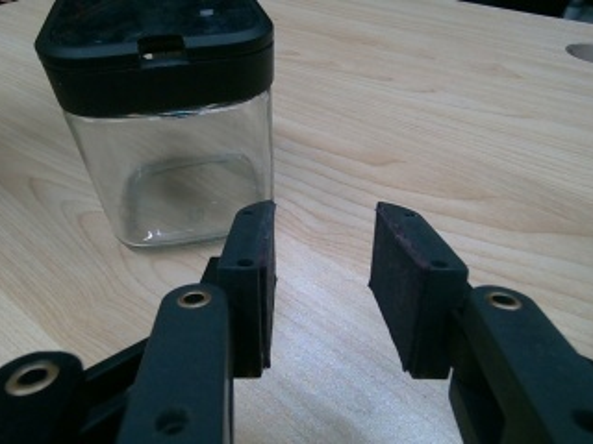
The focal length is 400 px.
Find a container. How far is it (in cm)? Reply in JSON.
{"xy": [158, 65], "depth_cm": 11.9}
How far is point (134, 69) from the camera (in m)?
0.118
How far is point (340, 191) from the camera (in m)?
0.204
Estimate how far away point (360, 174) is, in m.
0.215
